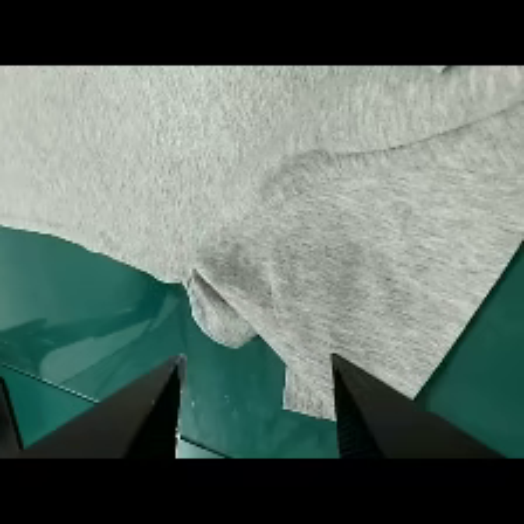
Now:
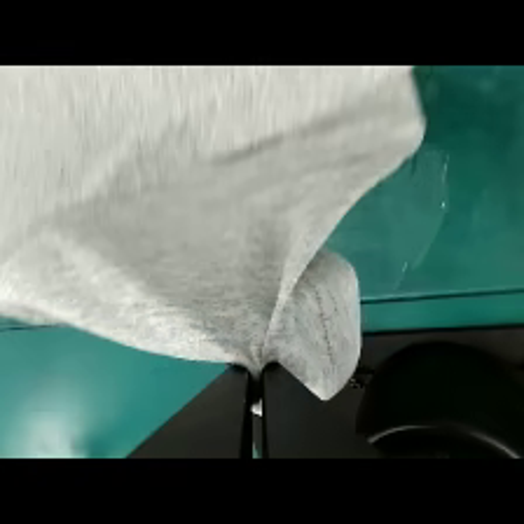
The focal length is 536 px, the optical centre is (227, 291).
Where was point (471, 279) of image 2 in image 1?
out of view
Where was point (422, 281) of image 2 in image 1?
out of view
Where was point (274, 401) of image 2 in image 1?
on the gripper
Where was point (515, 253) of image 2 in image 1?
out of view
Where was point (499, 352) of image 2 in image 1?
out of view
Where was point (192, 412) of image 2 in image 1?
on the gripper
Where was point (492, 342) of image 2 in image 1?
out of view
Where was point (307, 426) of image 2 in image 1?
on the gripper
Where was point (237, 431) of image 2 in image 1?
on the gripper
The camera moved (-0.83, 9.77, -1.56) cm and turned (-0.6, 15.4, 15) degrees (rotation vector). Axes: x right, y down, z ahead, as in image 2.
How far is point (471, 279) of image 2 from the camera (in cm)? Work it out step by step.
Same point in image 1: out of view, so can't triangulate
Estimated depth ≈ 31.2 cm
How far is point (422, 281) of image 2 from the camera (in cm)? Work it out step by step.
Same point in image 1: out of view, so can't triangulate
Estimated depth ≈ 32.2 cm
